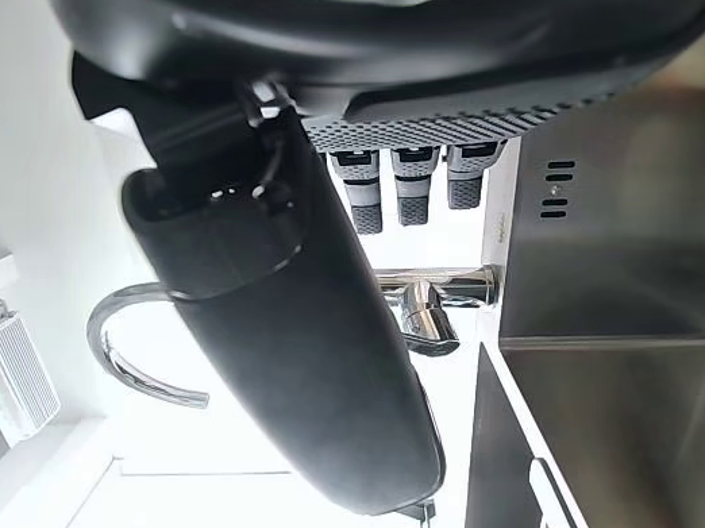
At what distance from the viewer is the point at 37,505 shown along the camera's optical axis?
164.2 centimetres

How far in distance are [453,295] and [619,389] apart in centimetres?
16.5

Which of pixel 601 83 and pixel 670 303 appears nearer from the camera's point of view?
pixel 601 83

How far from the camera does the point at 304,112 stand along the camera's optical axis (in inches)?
2.49

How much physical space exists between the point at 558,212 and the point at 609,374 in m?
0.159

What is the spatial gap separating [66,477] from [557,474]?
2.175 meters

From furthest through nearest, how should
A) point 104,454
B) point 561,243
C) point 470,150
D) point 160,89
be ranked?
point 104,454 > point 561,243 > point 470,150 > point 160,89

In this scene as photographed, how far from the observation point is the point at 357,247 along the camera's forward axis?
0.217 ft

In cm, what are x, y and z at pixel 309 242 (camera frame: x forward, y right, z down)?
(5.9, -0.6, -0.3)

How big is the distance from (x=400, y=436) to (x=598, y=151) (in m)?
0.358

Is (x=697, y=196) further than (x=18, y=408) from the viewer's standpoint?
No

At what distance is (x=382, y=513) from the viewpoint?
0.287ft

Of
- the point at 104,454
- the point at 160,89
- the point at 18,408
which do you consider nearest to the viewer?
the point at 160,89

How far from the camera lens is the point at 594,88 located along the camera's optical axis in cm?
6.0

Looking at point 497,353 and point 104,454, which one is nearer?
point 497,353

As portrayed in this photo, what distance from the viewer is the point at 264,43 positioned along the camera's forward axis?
4.8 centimetres

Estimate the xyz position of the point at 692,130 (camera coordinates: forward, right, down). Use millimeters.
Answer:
(327, 279, -110)

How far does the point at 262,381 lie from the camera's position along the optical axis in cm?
6.7

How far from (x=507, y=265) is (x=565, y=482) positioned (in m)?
0.187

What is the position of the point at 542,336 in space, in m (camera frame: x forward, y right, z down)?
(0.415, 0.195, 0.074)

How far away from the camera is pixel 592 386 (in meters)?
0.363

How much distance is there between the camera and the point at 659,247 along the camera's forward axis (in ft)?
1.224

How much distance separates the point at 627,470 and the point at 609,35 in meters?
0.332
